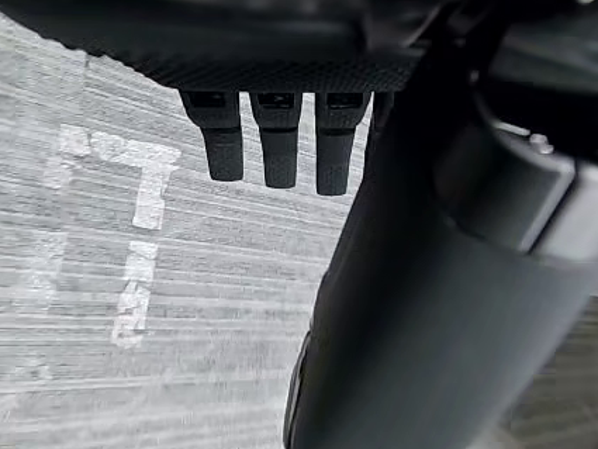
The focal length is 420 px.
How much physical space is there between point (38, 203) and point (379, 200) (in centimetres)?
58.0

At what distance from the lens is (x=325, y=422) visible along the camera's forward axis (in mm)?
70

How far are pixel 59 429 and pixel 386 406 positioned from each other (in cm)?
60.1

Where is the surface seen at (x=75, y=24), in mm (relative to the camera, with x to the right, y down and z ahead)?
(-27, -24, 50)

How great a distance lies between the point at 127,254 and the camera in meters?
0.58

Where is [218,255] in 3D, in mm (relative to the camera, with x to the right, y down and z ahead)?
(-126, 47, 668)

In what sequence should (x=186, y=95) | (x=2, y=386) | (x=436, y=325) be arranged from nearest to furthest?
1. (x=436, y=325)
2. (x=186, y=95)
3. (x=2, y=386)

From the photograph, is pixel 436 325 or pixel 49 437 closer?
pixel 436 325

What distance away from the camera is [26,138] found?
0.52 metres

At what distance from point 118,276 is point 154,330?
0.300 ft

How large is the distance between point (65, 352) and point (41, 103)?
0.32m

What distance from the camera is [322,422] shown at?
71mm

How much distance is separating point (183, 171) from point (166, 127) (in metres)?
0.07

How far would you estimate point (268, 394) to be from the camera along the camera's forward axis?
702mm

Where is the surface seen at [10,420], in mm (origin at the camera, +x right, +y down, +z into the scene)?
(-337, 228, 501)

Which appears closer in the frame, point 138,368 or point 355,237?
point 355,237

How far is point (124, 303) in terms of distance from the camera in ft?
1.91

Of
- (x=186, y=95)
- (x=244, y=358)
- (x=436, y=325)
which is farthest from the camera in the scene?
(x=244, y=358)

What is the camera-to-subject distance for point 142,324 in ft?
1.94

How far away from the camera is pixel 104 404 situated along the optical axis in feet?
1.83

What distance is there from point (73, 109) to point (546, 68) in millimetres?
619

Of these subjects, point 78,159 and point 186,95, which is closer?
point 186,95

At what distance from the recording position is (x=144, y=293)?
0.60m
